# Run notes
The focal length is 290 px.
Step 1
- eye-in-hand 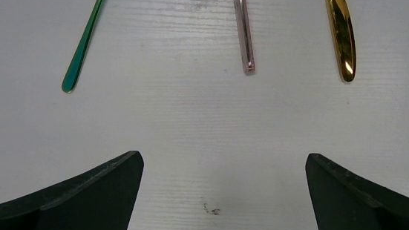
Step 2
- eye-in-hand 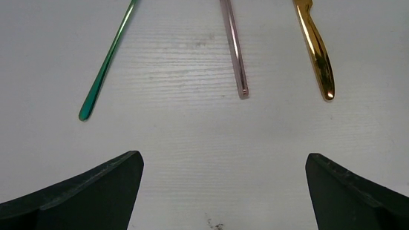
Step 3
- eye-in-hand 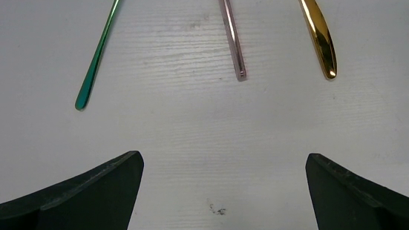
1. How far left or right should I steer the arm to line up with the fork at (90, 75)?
left 13.8 cm
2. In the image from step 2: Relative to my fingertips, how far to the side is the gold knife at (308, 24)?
right 8.1 cm
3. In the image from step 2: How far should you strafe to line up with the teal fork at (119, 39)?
left 11.4 cm
